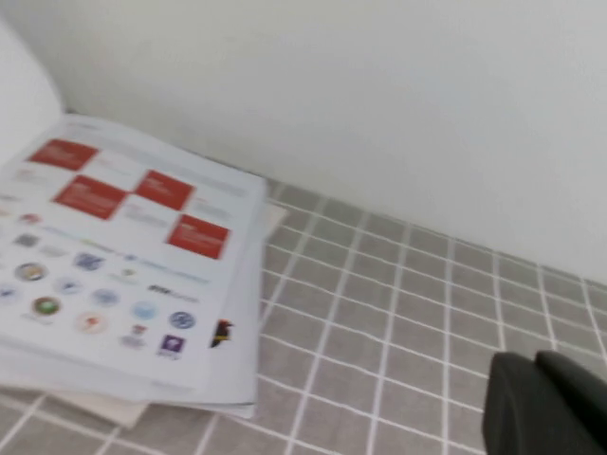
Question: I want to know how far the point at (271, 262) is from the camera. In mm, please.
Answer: 399 mm from the camera.

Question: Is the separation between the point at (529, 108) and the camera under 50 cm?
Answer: Yes

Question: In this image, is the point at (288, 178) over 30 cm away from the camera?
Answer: Yes

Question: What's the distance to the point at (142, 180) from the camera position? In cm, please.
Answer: Somewhere near 42.2 cm.

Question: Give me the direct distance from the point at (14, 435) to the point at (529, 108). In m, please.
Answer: I get 0.384 m.

